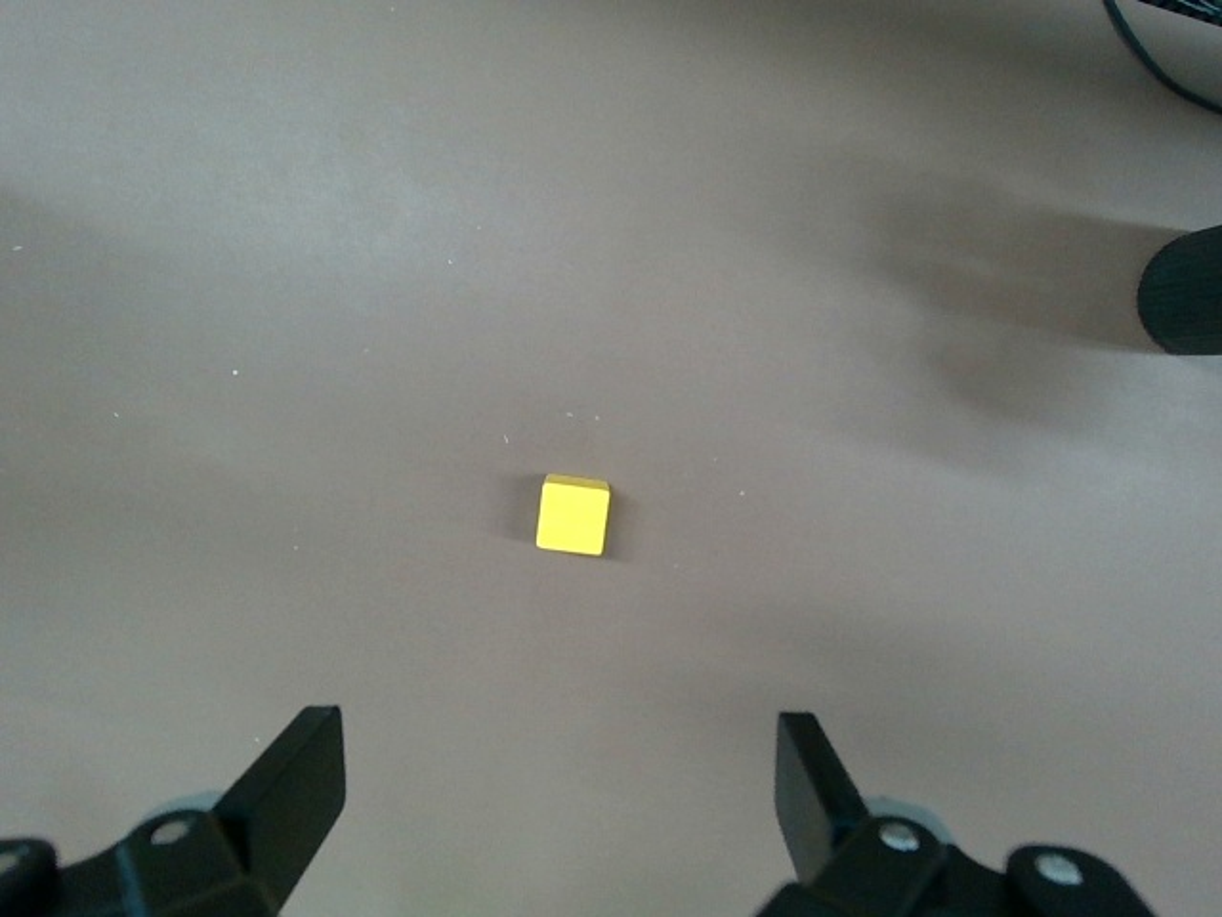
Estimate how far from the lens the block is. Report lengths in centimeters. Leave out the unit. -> 54.6
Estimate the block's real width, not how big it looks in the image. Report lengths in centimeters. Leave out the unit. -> 4.8
